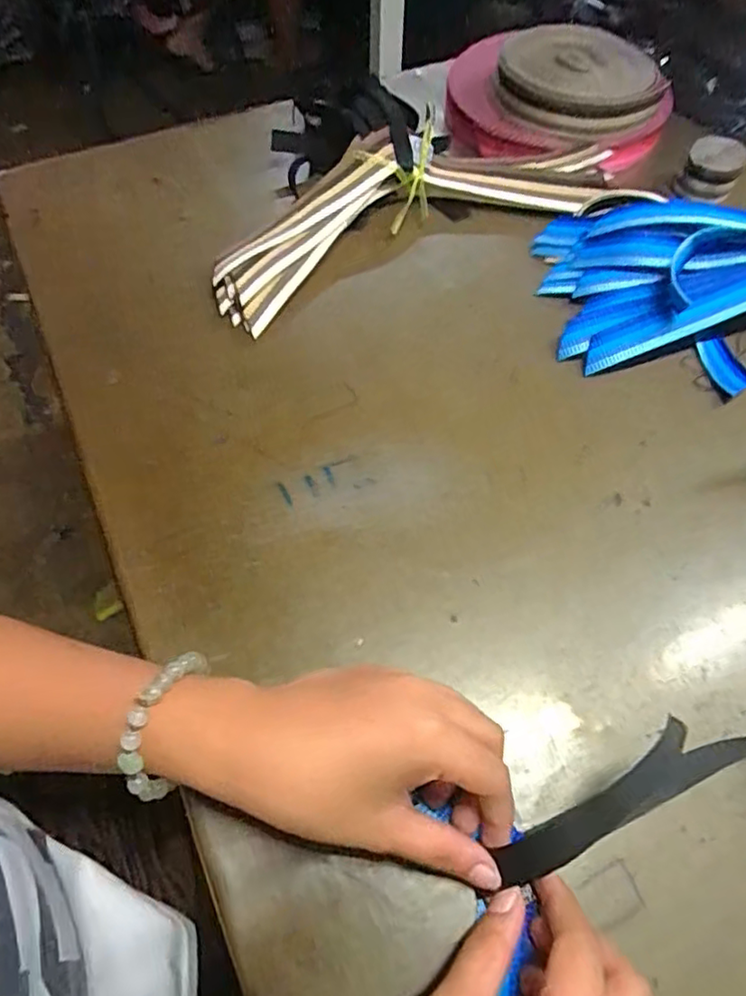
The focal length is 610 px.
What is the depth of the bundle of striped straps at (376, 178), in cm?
48.1
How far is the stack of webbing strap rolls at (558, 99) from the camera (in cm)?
53.9
